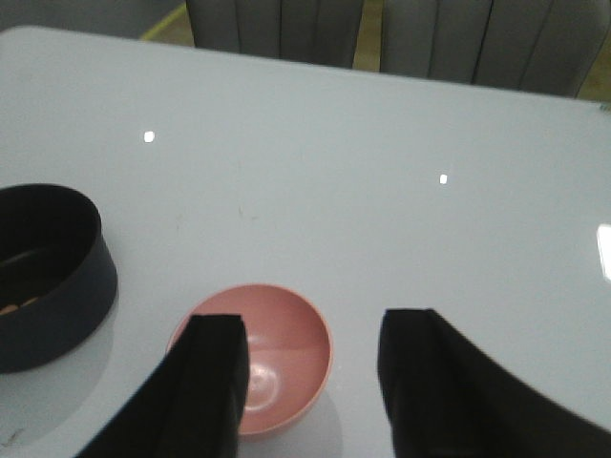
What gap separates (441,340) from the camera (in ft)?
0.316

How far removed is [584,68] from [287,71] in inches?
25.47

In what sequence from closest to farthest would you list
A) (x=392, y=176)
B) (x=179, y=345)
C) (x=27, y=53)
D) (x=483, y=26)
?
(x=179, y=345), (x=392, y=176), (x=27, y=53), (x=483, y=26)

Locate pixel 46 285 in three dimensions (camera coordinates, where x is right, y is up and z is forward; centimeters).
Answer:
(-27.3, -7.2, 50.5)

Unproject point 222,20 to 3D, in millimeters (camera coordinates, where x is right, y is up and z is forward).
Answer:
(-216, 534, 1278)

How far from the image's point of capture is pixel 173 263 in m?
0.524

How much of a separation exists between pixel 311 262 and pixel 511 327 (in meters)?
0.210

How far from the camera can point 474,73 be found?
1.203 metres

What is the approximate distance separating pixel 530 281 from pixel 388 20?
2.561 ft

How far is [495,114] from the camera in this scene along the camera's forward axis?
73.5 centimetres

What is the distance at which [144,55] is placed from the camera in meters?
0.886

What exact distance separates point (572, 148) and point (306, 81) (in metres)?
0.424

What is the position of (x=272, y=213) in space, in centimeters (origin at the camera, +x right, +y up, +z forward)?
(-3.8, 0.6, 58.3)

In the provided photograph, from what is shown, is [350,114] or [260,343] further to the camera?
[350,114]

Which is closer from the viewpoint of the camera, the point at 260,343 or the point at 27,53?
the point at 260,343

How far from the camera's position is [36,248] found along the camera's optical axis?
0.529 metres

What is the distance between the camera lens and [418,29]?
3.644ft

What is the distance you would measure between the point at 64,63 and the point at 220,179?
465 millimetres

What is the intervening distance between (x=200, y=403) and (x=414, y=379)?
3.8cm

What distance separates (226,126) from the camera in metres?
0.725

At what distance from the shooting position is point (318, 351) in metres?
0.400

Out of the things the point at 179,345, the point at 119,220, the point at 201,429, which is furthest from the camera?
the point at 119,220

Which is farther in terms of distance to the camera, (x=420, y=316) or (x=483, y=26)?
(x=483, y=26)
